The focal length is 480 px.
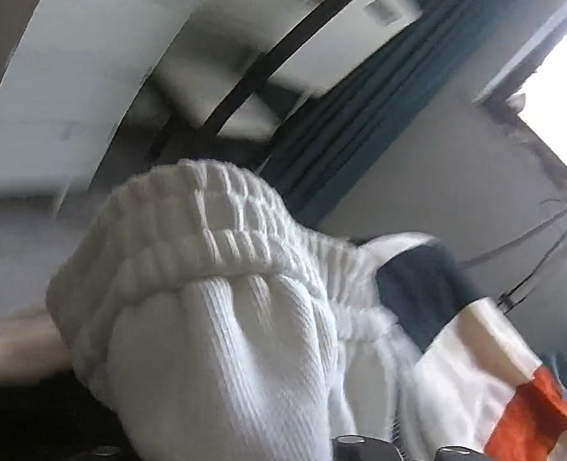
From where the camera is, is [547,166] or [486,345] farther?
[547,166]

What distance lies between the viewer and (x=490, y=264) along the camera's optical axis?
157.4cm

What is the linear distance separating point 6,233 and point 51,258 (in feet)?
0.443

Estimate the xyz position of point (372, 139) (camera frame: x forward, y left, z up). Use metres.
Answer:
(1.793, -0.340, 0.355)

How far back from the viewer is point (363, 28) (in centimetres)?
115.4

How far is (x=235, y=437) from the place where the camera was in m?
0.075

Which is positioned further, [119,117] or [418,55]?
[418,55]

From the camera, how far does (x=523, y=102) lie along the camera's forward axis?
1.658 meters

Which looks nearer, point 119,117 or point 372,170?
point 119,117

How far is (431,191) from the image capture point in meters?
1.753

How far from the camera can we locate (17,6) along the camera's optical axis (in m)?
0.732

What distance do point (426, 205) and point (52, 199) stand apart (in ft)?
4.258

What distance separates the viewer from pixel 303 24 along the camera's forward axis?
104.4cm

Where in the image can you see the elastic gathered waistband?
[186,234]

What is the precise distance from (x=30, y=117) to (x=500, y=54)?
1587 millimetres

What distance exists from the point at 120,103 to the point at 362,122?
39.07 inches

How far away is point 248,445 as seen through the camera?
74 mm

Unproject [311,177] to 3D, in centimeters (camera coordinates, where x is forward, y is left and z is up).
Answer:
(186.8, -10.8, 20.8)
